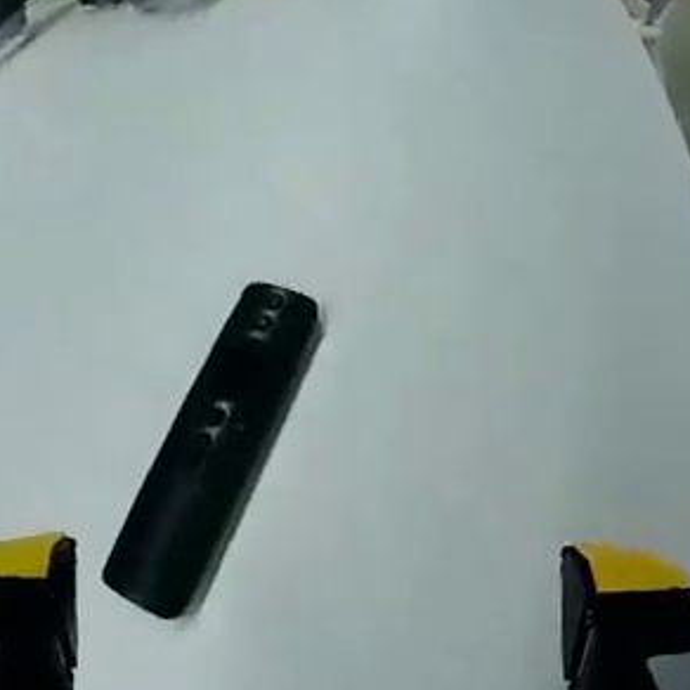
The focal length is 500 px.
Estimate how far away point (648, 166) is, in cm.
27.5
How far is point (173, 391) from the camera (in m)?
0.219
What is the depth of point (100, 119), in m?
0.338
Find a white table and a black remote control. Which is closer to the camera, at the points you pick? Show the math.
White table: pixel (490, 164), depth ≈ 28.0 cm
Black remote control: pixel (213, 447), depth ≈ 19.2 cm
Depths: 19.2 < 28.0
Answer: black remote control
